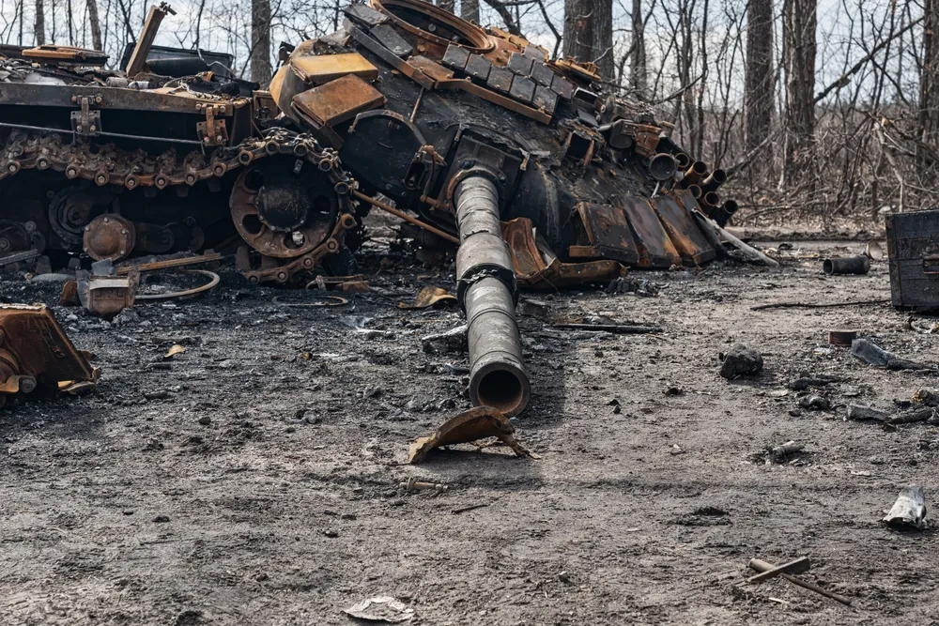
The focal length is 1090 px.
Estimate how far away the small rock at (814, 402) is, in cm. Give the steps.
Edge pixels: (798, 401), (830, 403)
Actual span ≈ 15.7 cm
Apparent span = √((830 − 798)² + (403 − 401)²) = 32 px
Distance from the camera = focal length × actual span ÷ apparent span = 1090 × 15.7 ÷ 32 = 534.8 cm
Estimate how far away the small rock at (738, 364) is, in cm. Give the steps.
Edge pixels: (722, 362), (763, 362)
Actual span ≈ 22.5 cm
Apparent span = 763 − 722 = 41 px
Distance from the camera = focal length × actual span ÷ apparent span = 1090 × 22.5 ÷ 41 = 598.2 cm
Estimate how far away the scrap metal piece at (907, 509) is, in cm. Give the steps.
Edge pixels: (911, 484), (911, 527)
Actual span ≈ 14.6 cm
Apparent span = 527 − 484 = 43 px
Distance from the camera = focal length × actual span ÷ apparent span = 1090 × 14.6 ÷ 43 = 370.1 cm
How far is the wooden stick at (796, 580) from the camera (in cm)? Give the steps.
Edge pixels: (749, 561), (851, 604)
Actual span ≈ 32.3 cm
Apparent span = √((851 − 749)² + (604 − 561)²) = 111 px
Distance from the camera = focal length × actual span ÷ apparent span = 1090 × 32.3 ÷ 111 = 317.2 cm
